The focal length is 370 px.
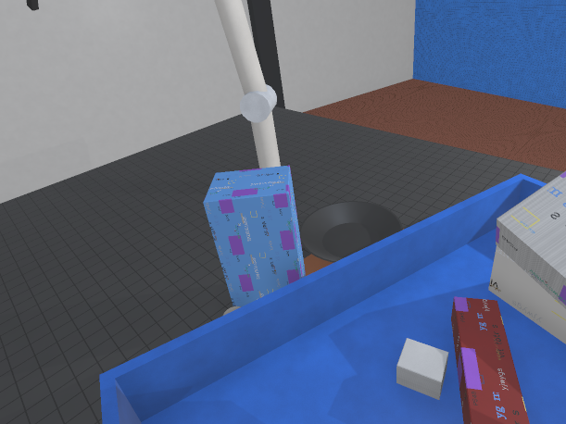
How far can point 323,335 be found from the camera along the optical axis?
44.7 cm

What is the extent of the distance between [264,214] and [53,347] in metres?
0.328

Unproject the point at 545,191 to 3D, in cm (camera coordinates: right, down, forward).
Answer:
(25.2, -1.9, 33.2)

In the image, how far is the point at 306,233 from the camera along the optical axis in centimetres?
58.5

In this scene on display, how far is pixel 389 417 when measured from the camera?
358 millimetres

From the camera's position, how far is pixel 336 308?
0.462 m

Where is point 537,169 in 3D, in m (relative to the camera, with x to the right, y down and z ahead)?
(0.502, -0.081, 0.679)

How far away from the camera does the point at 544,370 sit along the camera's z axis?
14.38 inches

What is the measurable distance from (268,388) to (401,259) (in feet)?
0.726

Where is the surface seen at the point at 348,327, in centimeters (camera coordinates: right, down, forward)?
(8.1, 13.8, 45.0)

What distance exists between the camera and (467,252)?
0.521m

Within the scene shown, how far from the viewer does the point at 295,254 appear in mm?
434

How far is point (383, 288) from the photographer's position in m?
0.488

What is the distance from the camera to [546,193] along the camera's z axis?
0.331 m
